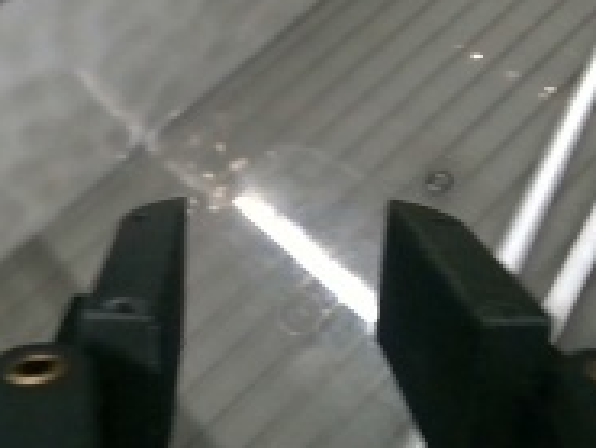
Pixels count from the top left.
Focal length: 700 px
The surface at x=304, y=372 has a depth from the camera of 7.0 inches.
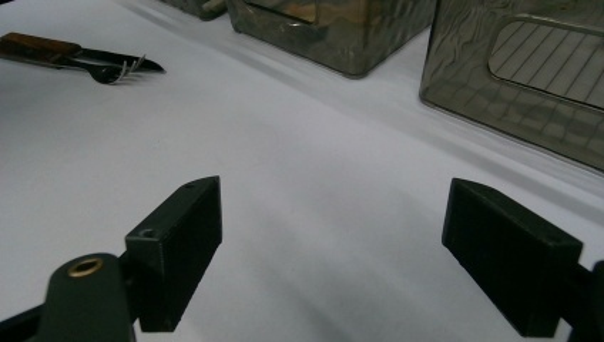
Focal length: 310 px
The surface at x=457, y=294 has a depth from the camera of 4.8 inches.
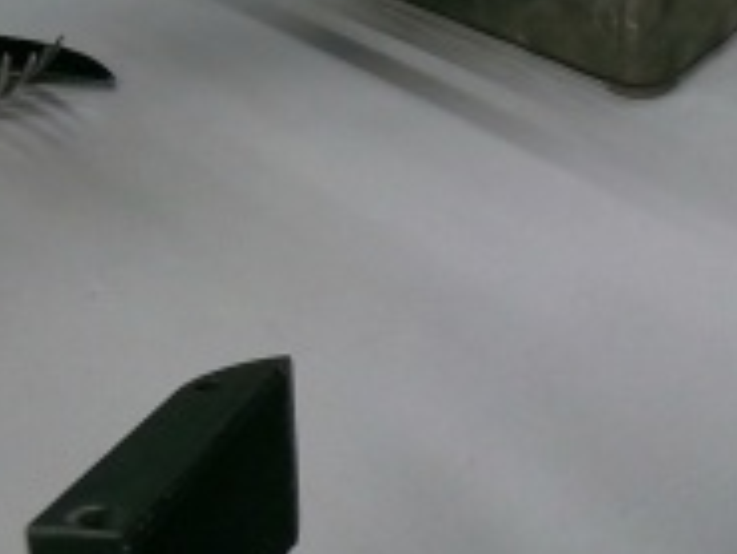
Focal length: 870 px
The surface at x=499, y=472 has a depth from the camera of 6.0 inches.
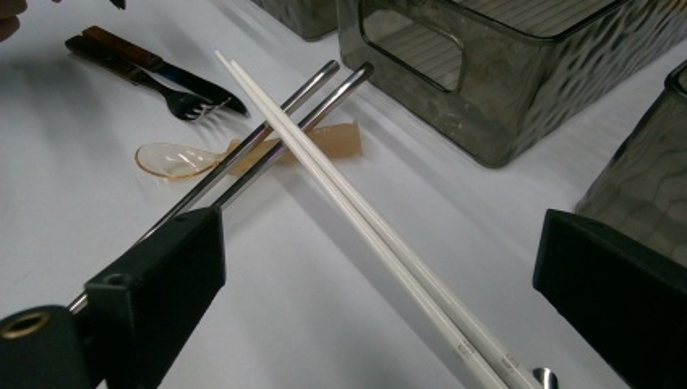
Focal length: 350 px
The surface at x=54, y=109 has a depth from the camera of 10.3 inches.
